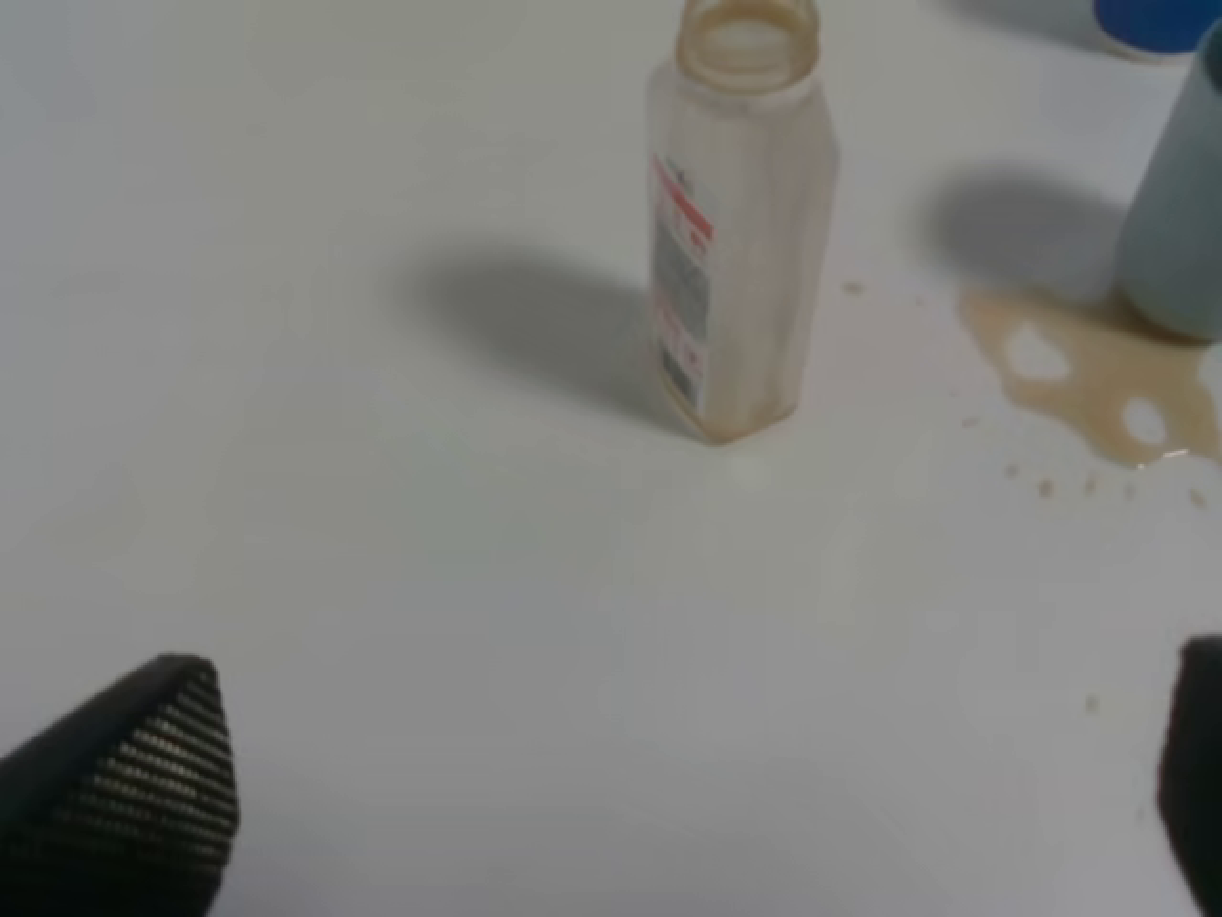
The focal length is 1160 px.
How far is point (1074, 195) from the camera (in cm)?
46.3
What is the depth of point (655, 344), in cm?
38.3
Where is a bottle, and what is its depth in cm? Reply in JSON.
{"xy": [736, 218], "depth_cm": 31.1}
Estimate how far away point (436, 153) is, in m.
0.490
